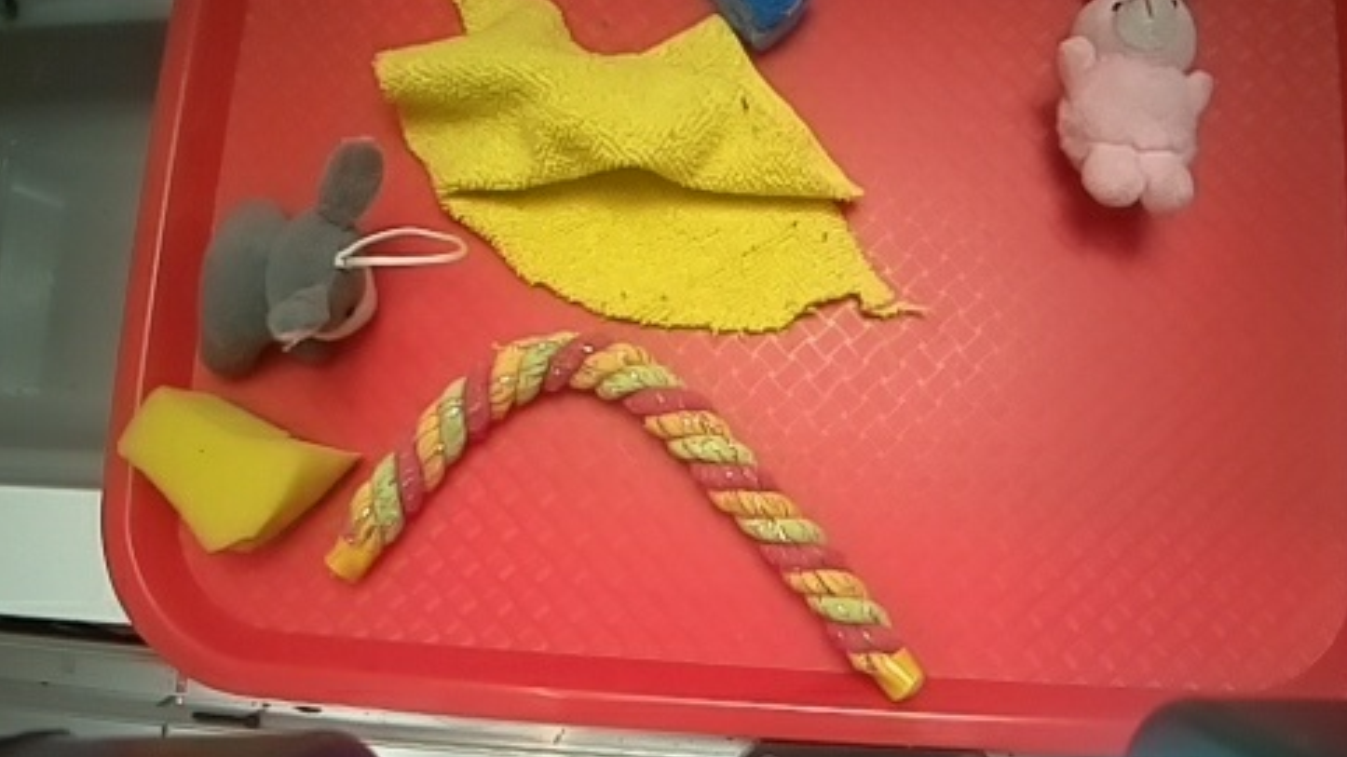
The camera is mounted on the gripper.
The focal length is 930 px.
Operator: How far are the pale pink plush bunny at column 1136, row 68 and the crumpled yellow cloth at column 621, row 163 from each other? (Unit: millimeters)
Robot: Straight line: 167 millimeters.
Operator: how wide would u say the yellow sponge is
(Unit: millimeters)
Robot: Around 59 millimeters, I'd say.
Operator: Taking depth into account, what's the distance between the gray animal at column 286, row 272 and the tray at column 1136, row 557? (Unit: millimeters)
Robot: About 279 millimeters apart.
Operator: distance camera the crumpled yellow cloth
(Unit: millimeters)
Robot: 288 millimeters from the camera.
